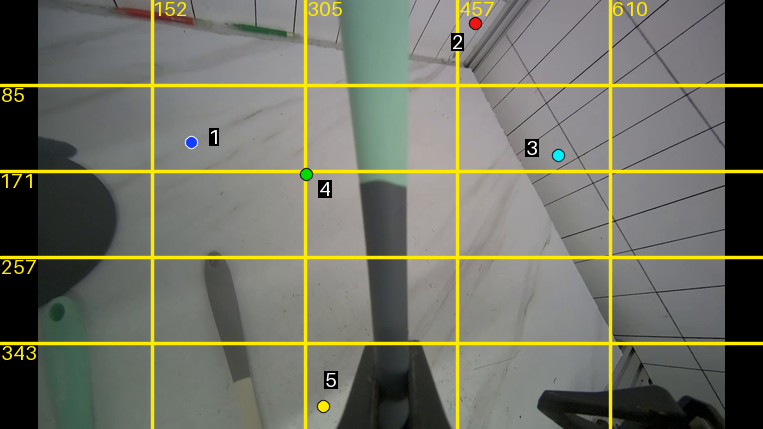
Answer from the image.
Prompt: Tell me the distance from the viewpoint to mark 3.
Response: 53.1 centimetres

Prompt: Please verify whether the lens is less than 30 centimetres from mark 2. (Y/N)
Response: N

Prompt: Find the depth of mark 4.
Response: 30.9 centimetres

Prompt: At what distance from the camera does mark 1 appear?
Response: 25.9 centimetres

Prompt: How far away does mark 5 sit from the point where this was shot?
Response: 23.4 centimetres

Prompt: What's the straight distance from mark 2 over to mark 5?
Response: 68.5 centimetres

